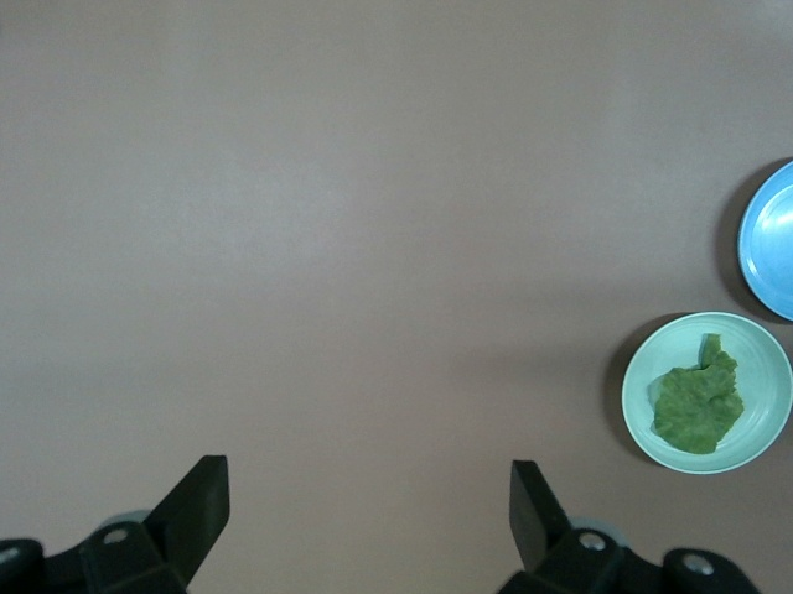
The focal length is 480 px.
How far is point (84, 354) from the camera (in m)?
0.610
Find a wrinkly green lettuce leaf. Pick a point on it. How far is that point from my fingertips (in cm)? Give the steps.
Where the fingertips would meet: at (370, 483), depth: about 16.4 cm
Wrinkly green lettuce leaf: at (698, 405), depth: about 57.7 cm
Forward = object depth - fingertip depth = 57.7 - 16.4 = 41.3 cm
Right of the fingertips: about 37.1 cm
Down from the fingertips: about 6.3 cm
Total distance = sqrt(forward^2 + right^2 + down^2) = sqrt(41.3^2 + 37.1^2 + 6.3^2) = 55.9 cm
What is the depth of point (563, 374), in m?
0.593
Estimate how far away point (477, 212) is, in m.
0.573
